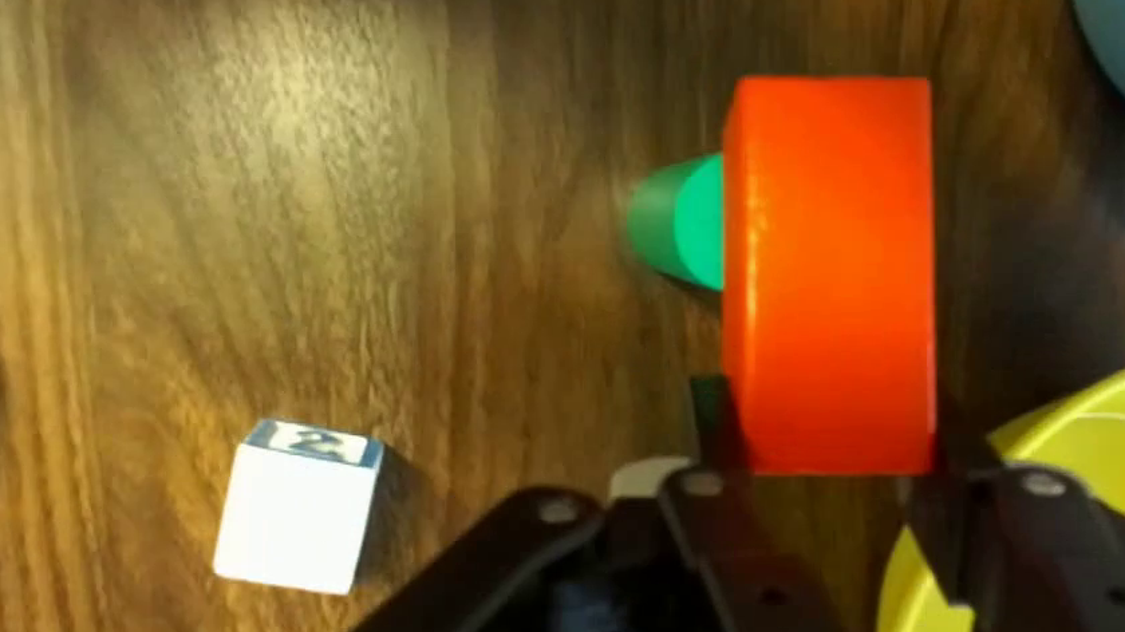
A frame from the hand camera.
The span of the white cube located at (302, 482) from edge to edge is 0.031 m.
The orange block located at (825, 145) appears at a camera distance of 0.148 m.
